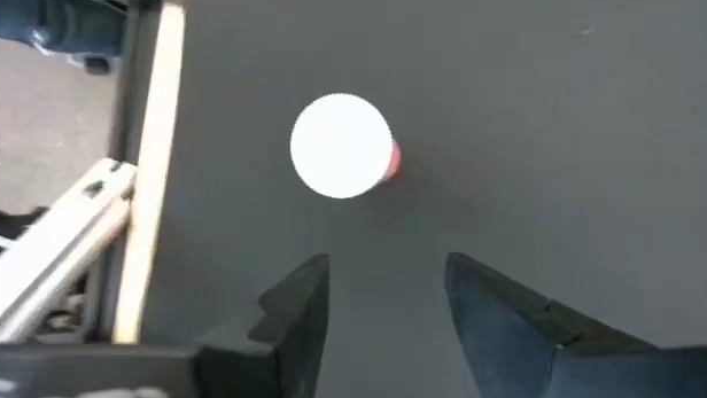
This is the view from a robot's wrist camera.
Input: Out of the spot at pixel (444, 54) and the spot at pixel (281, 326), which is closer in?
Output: the spot at pixel (281, 326)
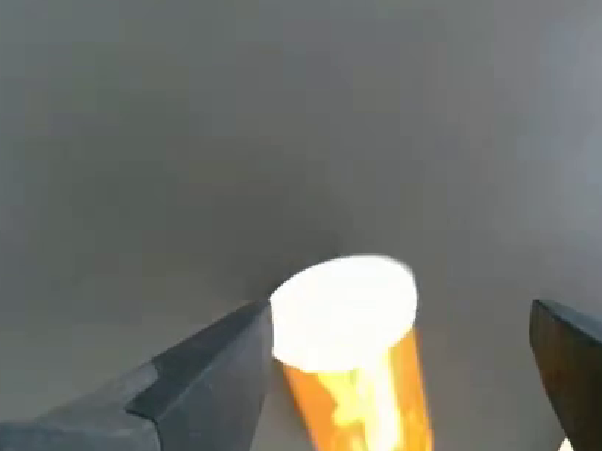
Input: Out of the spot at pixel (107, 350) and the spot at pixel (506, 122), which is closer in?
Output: the spot at pixel (107, 350)
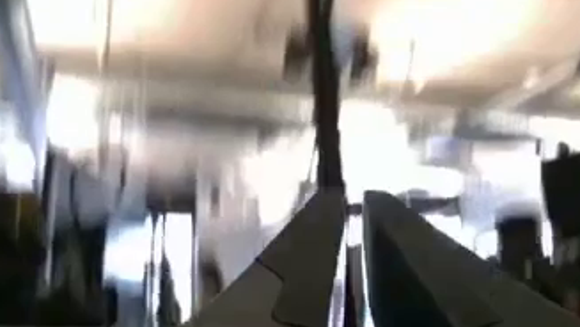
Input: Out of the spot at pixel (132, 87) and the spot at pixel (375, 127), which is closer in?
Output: the spot at pixel (132, 87)
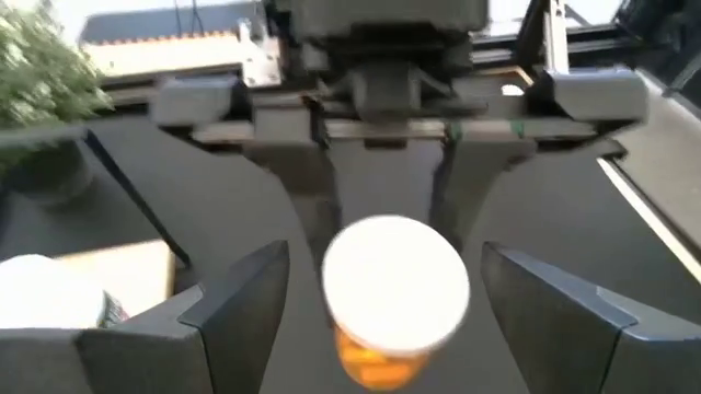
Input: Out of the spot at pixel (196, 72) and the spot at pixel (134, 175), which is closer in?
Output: the spot at pixel (134, 175)
